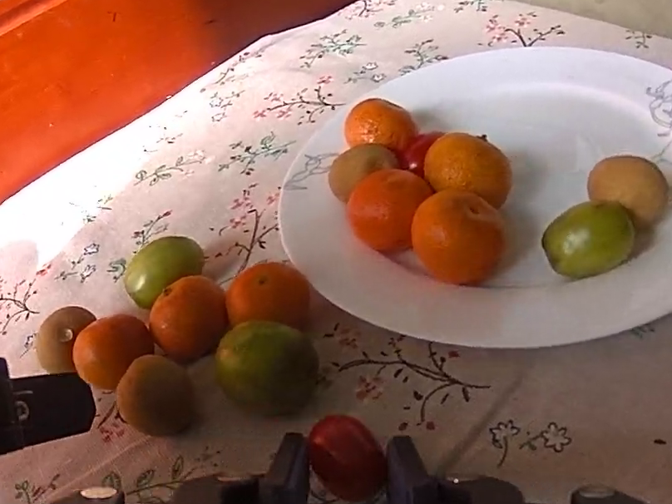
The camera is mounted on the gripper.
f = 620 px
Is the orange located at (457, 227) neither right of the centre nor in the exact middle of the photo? no
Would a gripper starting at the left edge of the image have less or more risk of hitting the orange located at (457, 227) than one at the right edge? less
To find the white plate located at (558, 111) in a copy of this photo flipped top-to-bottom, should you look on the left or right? right
